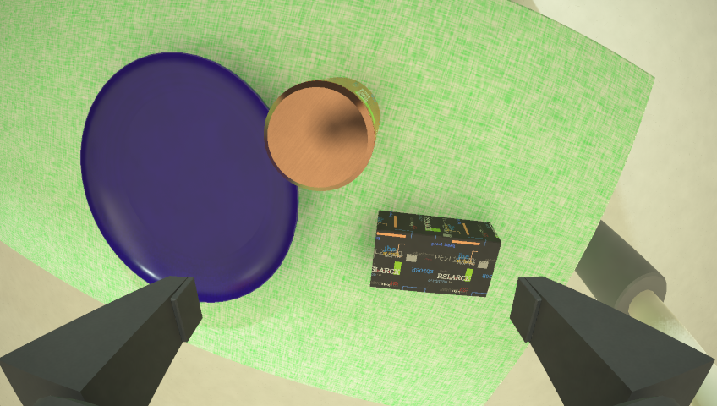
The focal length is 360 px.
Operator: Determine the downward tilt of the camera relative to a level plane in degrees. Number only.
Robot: 68
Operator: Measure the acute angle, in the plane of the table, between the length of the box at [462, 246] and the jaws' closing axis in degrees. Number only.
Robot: 5
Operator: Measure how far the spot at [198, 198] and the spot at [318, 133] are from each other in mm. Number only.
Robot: 211
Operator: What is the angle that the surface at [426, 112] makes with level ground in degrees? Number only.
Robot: 0
